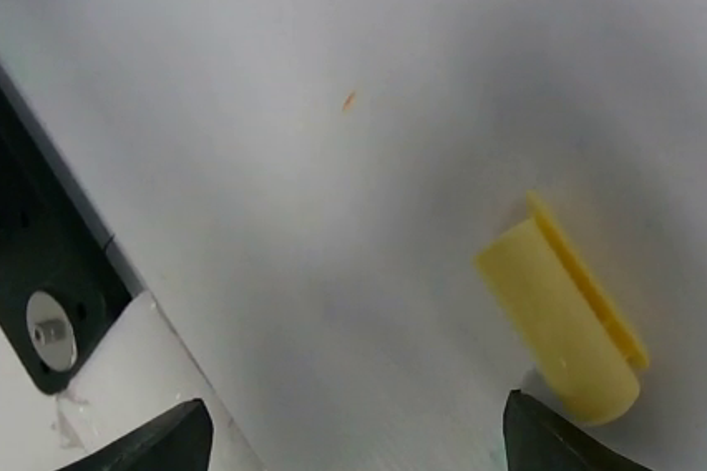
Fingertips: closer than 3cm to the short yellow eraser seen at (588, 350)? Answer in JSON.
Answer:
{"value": false}
